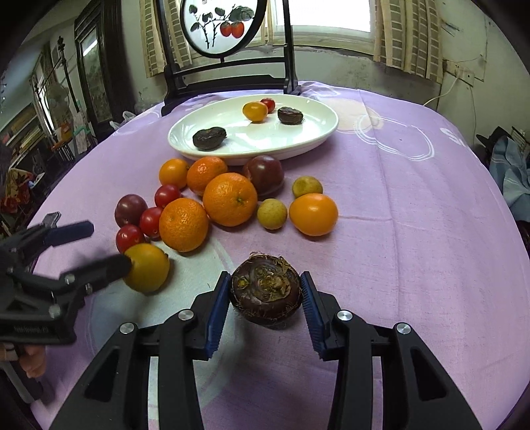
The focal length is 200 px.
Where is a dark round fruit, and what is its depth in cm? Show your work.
Position in the image: (265, 291)
Edges: (241, 264), (291, 315)
Apparent span = sqrt((291 - 241)^2 + (315 - 264)^2) = 71 px
Physical span ≈ 3.9 cm
Depth = focal length * physical span / apparent span = 200 * 3.9 / 71 = 11.0 cm
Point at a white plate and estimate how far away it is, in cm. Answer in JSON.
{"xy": [247, 139], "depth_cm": 27.5}
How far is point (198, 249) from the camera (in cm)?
16.7
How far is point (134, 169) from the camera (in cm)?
27.1
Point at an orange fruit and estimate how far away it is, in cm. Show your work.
Position in the image: (231, 196)
Edges: (209, 215), (251, 183)
Apparent span = sqrt((251 - 209)^2 + (215 - 183)^2) = 53 px
Physical span ≈ 4.3 cm
Depth = focal length * physical span / apparent span = 200 * 4.3 / 53 = 16.2 cm
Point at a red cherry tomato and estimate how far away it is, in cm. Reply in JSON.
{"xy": [129, 235], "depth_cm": 15.3}
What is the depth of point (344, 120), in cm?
30.7
